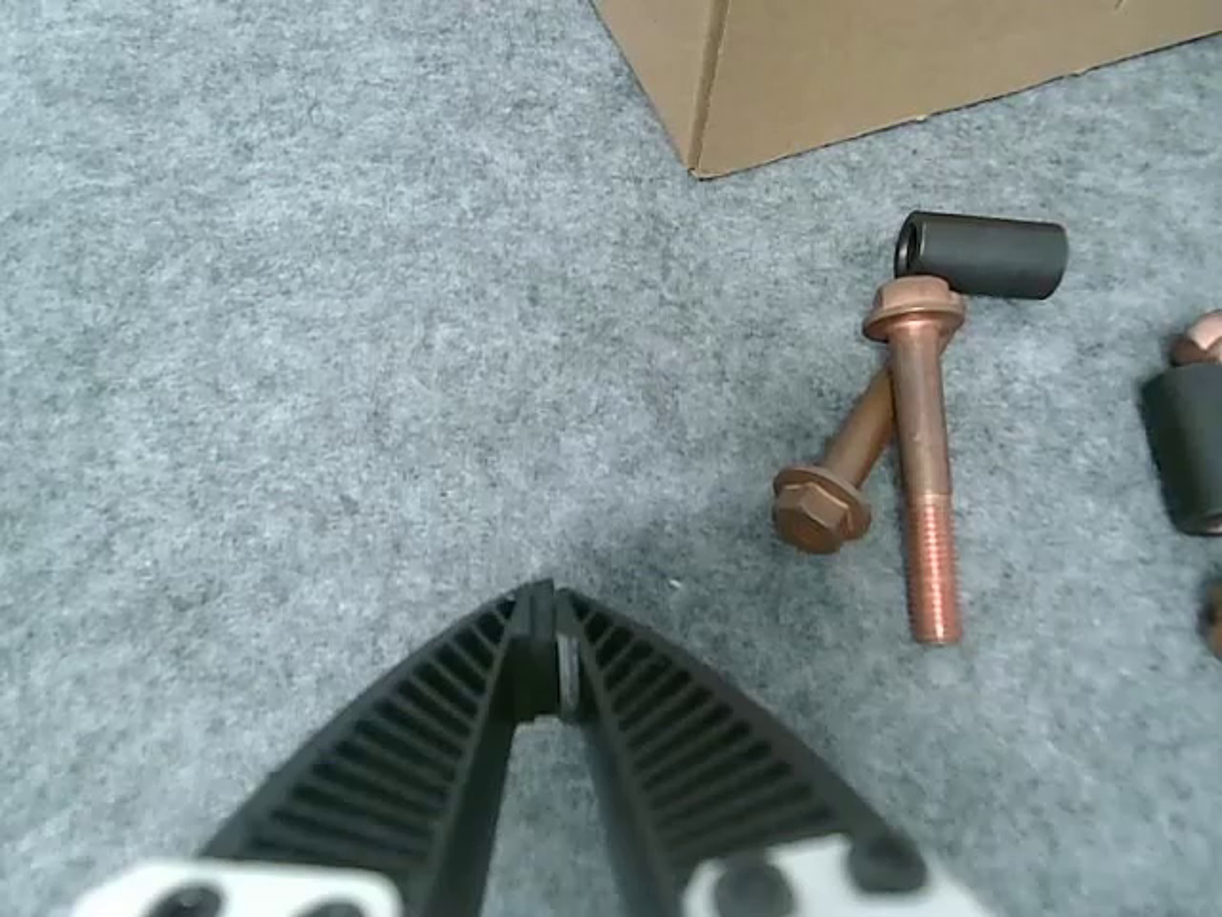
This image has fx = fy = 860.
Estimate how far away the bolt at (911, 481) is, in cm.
18.1
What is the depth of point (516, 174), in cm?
22.0
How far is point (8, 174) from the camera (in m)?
0.21
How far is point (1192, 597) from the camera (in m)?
0.18
